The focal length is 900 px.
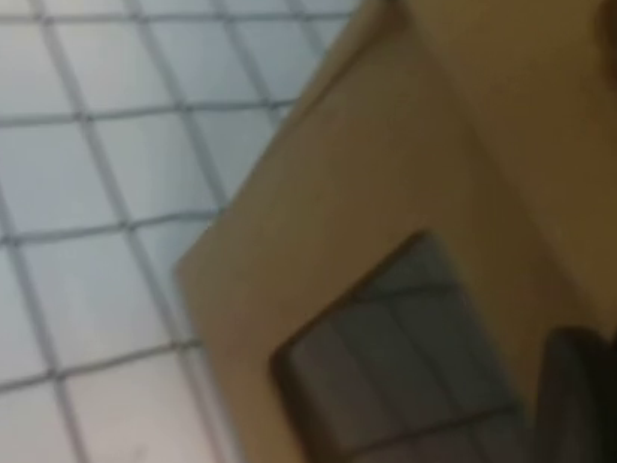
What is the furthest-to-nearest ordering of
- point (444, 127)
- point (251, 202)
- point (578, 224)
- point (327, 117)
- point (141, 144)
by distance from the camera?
point (141, 144), point (251, 202), point (327, 117), point (444, 127), point (578, 224)

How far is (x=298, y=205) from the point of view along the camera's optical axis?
24.0 cm

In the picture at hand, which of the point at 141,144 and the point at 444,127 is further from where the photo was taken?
the point at 141,144

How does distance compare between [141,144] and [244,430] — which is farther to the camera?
[141,144]

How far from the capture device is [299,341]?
25.8 centimetres

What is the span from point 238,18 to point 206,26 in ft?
0.062

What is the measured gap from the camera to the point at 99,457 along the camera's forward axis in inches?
10.48

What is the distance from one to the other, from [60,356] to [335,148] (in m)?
0.117

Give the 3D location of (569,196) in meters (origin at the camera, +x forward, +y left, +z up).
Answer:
(0.152, -0.043, 0.006)

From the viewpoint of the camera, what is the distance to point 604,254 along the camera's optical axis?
0.148 meters

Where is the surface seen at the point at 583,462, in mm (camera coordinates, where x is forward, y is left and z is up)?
(101, -30, -25)

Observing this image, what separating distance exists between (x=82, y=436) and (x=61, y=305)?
45mm

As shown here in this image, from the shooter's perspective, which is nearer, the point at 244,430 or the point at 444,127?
the point at 444,127

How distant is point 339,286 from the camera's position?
0.229 metres

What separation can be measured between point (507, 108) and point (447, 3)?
0.079 feet

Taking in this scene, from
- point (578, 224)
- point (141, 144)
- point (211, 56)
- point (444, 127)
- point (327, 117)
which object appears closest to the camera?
point (578, 224)

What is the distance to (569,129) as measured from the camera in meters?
0.151

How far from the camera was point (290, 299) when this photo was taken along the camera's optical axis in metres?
0.249

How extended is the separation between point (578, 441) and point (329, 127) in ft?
0.438

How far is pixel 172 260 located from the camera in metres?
0.317

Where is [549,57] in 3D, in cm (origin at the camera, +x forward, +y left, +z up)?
(15.2, -4.0, 2.9)

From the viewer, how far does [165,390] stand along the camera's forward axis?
28.8cm

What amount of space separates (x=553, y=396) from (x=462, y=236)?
0.245ft
